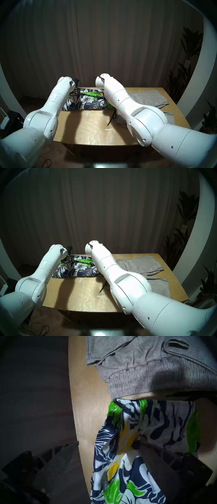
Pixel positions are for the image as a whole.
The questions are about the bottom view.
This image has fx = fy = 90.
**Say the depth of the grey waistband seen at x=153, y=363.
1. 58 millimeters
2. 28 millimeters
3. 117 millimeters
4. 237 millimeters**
3.

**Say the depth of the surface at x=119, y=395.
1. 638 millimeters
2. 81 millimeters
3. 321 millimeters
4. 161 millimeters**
4.

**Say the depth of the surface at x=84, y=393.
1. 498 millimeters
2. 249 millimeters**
2.

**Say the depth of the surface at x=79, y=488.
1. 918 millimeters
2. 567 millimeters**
1.

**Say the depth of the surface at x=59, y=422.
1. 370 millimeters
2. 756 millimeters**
2.

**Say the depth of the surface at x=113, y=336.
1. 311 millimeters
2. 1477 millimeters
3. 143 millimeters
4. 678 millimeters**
3.

